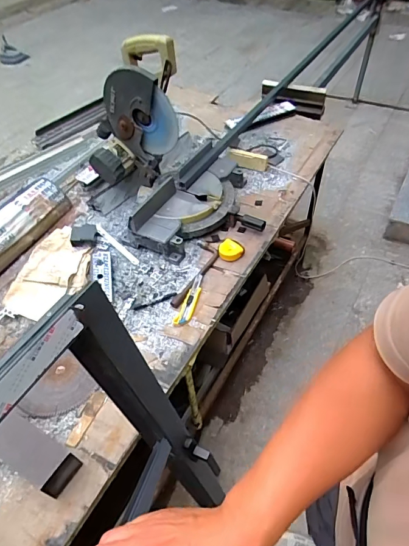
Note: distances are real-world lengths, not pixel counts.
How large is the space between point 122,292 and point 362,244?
1619mm

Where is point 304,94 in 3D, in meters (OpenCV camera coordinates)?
(0.506, -0.900, 1.887)

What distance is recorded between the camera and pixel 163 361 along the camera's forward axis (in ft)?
3.123

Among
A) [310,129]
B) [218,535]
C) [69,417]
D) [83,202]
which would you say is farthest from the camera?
[310,129]

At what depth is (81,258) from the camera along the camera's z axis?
3.967ft

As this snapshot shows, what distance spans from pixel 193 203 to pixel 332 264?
115.4 centimetres

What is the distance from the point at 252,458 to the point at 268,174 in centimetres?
112.0

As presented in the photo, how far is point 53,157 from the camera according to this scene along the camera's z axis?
163.5 cm

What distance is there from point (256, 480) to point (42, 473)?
52.0 cm

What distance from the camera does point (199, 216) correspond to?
48.26 inches

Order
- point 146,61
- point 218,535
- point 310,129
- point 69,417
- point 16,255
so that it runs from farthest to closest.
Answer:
point 310,129
point 16,255
point 146,61
point 69,417
point 218,535

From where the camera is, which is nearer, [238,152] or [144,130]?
[144,130]

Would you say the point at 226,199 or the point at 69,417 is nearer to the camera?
the point at 69,417

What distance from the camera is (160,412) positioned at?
79.0cm

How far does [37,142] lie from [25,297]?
87.7 cm

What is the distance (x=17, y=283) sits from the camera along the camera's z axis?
46.21 inches

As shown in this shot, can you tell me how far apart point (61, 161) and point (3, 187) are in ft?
0.845

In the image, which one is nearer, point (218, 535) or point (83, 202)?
point (218, 535)

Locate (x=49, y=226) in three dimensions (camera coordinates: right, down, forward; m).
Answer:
(-0.523, -0.155, 1.305)

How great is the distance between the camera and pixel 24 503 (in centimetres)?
76.3

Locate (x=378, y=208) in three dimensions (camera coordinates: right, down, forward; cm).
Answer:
(119.3, -43.8, 249.4)

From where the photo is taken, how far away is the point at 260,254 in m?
1.186

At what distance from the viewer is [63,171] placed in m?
1.577
